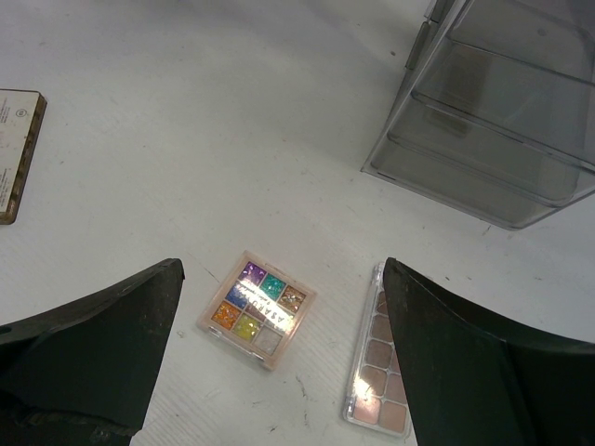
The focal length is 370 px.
On a slide of this picture viewed from its reverse side, which way from the square glitter palette seen at (257, 309) is the dark compact seen at (17, 153), left or right?
Answer:
Right.
Reading this image like a line of English text, which would you reach first, the dark compact seen at (17, 153) or the long nude palette seen at (378, 367)?
Answer:
The dark compact.
